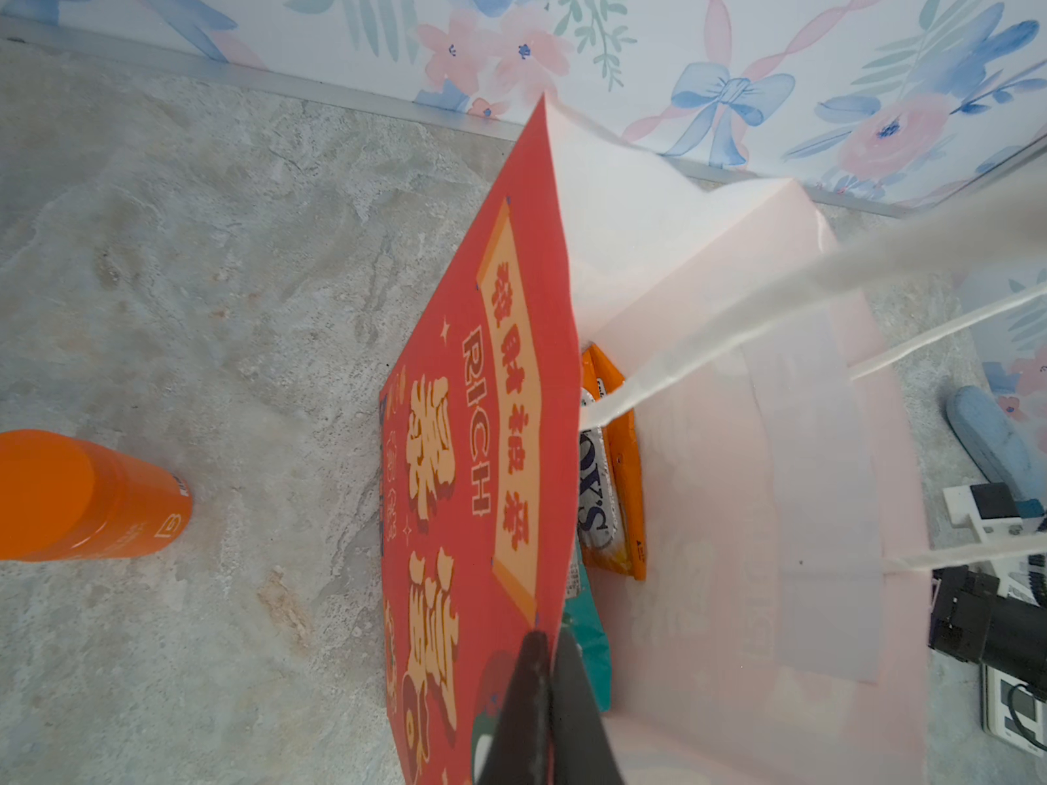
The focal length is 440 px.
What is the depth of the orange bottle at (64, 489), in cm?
18.4
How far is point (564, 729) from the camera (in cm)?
6.8
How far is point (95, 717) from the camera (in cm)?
24.8
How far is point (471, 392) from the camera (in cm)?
13.3
